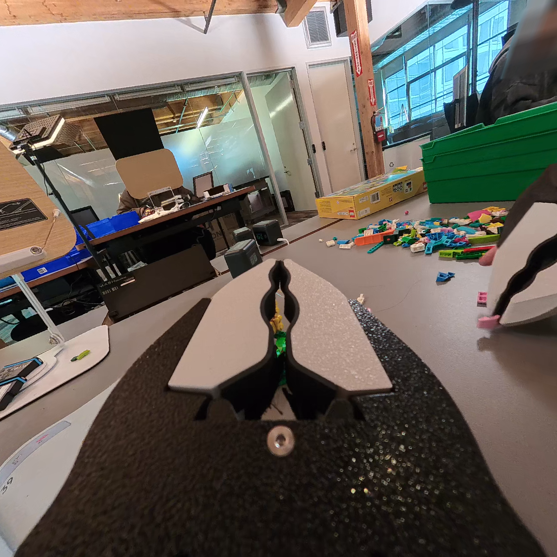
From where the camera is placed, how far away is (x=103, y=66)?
9.281 ft

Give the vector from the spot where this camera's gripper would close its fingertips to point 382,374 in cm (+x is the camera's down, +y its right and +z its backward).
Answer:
(3.7, 2.9, 7.6)

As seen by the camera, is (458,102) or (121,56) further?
(121,56)

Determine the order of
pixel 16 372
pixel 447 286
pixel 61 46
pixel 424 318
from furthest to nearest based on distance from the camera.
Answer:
pixel 61 46
pixel 16 372
pixel 447 286
pixel 424 318

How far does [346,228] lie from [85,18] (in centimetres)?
420.5

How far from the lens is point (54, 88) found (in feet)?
8.806

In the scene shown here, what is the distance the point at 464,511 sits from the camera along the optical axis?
0.041 m

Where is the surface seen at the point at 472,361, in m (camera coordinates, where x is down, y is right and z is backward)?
(0.060, 0.142, -0.170)

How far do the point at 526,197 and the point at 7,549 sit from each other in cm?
43.5

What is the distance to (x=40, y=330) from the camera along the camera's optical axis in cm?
169.6

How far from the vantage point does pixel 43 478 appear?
177mm

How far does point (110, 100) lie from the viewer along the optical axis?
3.021 m

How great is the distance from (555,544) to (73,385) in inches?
16.75

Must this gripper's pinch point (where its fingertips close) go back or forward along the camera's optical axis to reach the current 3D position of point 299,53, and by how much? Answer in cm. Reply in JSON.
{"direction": "forward", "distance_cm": 373.1}

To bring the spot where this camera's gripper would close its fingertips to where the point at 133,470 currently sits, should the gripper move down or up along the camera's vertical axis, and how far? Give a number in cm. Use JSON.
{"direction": "down", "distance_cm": 4.6}

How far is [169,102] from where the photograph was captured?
3.343 metres

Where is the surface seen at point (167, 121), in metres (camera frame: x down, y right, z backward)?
(-2.273, -1.610, -3.382)

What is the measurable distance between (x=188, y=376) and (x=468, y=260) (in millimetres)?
347

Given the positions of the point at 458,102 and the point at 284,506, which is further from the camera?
the point at 458,102

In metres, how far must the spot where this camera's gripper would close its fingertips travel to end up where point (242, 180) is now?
4.221

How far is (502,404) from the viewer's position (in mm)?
140

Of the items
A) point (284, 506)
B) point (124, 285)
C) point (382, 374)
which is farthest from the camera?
point (124, 285)

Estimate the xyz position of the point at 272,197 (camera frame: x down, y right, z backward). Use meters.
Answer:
(-1.533, -0.113, -4.435)

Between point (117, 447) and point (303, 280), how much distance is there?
8.1 centimetres

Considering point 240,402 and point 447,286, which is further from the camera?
point 447,286

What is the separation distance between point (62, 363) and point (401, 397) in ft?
1.556

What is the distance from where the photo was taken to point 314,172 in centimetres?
458.2
